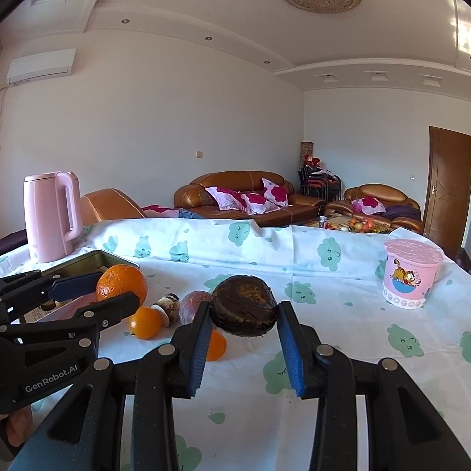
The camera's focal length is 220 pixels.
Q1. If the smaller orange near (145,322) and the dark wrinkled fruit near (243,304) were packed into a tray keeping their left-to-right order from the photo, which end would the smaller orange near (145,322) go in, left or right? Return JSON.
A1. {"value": "left"}

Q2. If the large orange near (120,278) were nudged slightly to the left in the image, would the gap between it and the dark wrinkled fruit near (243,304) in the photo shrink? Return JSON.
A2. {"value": "no"}

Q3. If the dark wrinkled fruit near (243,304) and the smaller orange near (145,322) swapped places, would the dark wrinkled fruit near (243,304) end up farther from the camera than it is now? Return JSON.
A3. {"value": "yes"}

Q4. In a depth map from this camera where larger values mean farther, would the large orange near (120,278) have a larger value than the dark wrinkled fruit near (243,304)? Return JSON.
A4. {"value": "yes"}

